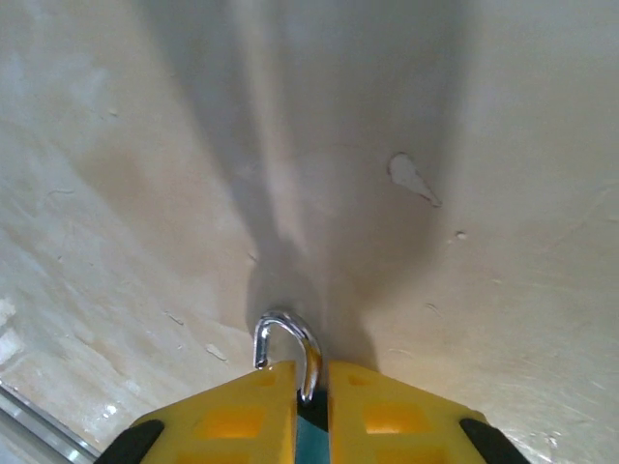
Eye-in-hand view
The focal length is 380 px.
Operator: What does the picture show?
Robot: Two yellow gripper fingers with black parts hold a teal object with an open, shiny metal shackle, casting shadows on a scuffed beige surface with a metal rail at the lower left.
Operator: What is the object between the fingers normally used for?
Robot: locking things shut
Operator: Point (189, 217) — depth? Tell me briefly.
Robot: Close to 9.7cm.
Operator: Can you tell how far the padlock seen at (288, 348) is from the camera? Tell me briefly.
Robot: 10.0cm.
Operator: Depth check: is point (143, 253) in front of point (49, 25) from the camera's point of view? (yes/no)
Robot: no
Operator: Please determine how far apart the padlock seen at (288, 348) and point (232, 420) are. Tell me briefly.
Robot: About 3.0cm apart.
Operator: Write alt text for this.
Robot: Yellow gripper fingers hold what looks like an open padlock with a shiny curved shackle above a worn beige surface.
